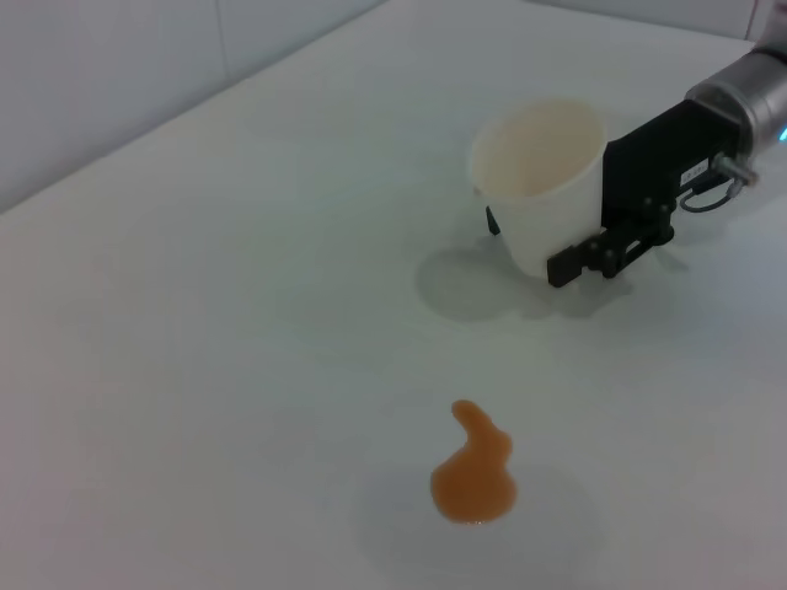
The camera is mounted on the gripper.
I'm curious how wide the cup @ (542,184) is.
0.066 m.
